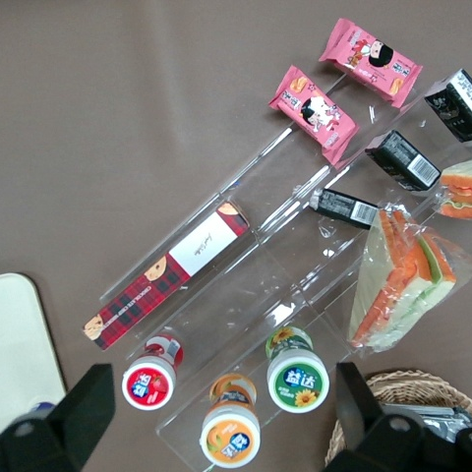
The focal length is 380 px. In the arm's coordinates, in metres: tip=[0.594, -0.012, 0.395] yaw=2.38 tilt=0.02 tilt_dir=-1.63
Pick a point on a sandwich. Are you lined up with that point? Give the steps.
Sandwich: at (406, 272)
Going straight down, the gripper lands at: (250, 242)
Gap right in the image ≈ 0.134 m
Gap up in the image ≈ 0.002 m
Image right, in the arm's axes = (cos(yaw), sin(yaw)) = (cos(2.38), sin(2.38)) = (-0.724, 0.690)
Image up, in the arm's axes = (-sin(yaw), cos(yaw)) = (-0.690, -0.724)
Move = gap right * image right + gap up * image up = 0.134 * (-0.724, 0.690) + 0.002 * (-0.690, -0.724) = (-0.098, 0.091) m
Target = tip + move = (0.594, -0.012) + (-0.098, 0.091) = (0.496, 0.079) m
Distance to move = sqrt((-0.098)^2 + 0.091^2) = 0.134 m
Lined up (within 0.02 m)? 0.134 >= 0.02, so no
